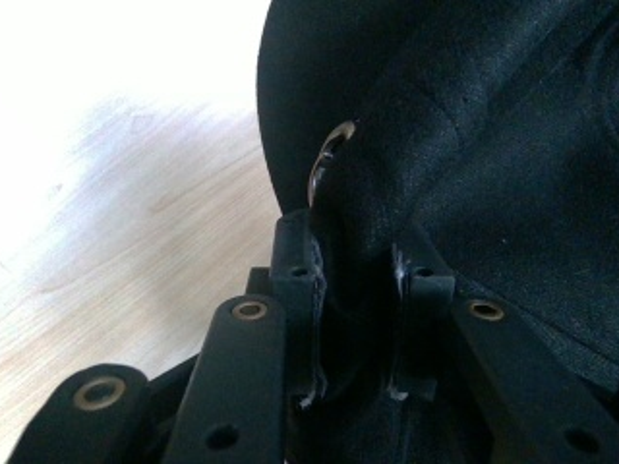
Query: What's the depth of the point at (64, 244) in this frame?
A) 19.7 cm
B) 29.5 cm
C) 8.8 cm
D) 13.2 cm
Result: B
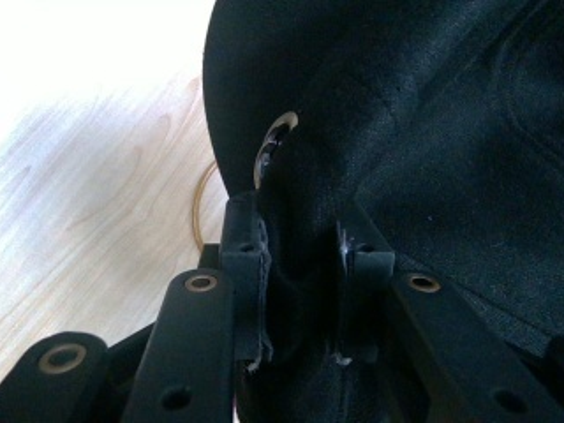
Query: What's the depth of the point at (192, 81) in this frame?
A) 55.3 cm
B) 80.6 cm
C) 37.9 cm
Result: C
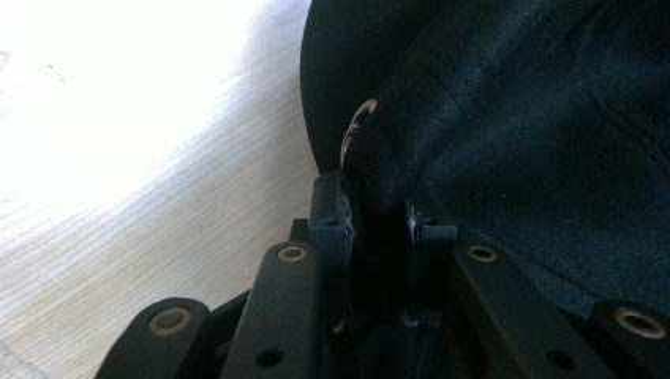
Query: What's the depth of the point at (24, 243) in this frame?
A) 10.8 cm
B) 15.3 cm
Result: B
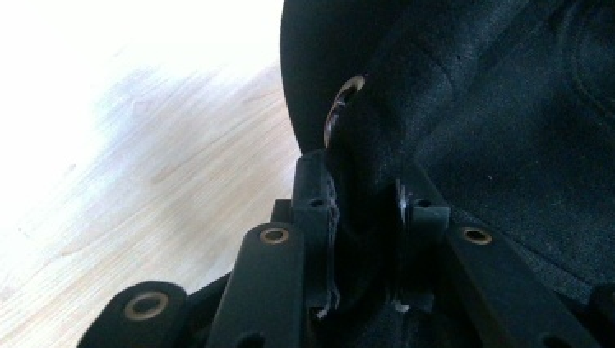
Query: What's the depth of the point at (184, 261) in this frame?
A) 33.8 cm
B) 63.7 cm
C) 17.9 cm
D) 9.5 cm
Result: A
